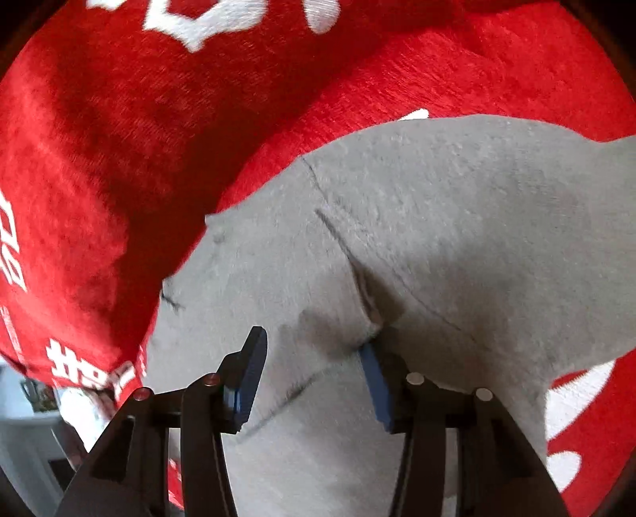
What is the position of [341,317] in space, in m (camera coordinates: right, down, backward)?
(0.016, 0.026, -0.131)

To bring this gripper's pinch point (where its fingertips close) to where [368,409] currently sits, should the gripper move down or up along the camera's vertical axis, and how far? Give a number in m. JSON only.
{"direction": "down", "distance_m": 0.039}

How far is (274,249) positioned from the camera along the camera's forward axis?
17.3 cm

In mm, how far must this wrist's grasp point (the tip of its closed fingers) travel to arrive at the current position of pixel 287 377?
42

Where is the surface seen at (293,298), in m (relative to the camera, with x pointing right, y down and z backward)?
(-0.012, 0.017, -0.154)

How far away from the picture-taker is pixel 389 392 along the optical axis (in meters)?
0.071

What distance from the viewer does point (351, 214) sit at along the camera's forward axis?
0.465 ft

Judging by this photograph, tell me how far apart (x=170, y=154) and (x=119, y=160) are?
0.140 feet

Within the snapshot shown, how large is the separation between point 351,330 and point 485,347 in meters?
0.071

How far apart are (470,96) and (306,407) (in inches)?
9.64

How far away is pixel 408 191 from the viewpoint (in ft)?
0.410

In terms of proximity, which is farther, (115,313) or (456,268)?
(115,313)

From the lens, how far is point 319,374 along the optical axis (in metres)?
0.136

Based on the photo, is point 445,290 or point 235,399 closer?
point 235,399

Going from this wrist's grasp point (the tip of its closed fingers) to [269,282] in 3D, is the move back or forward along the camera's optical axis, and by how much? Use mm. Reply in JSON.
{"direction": "forward", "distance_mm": 41}

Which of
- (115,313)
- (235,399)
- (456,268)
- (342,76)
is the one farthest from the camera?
(115,313)

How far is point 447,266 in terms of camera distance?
108 millimetres

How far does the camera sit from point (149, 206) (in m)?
0.176

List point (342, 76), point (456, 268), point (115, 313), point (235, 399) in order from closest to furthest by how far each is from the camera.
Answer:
point (235, 399)
point (456, 268)
point (342, 76)
point (115, 313)

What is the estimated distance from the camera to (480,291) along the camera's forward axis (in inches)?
3.85

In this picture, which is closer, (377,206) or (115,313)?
(377,206)

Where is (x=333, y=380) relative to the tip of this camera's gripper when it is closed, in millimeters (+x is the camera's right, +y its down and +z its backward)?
(11, 27, -2)

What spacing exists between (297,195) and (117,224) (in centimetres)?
16.5

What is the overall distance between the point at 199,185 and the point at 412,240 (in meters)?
0.178

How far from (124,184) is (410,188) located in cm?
20.6

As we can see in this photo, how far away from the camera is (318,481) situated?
123mm

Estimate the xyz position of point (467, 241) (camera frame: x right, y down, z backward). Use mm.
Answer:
(77, -14, -104)
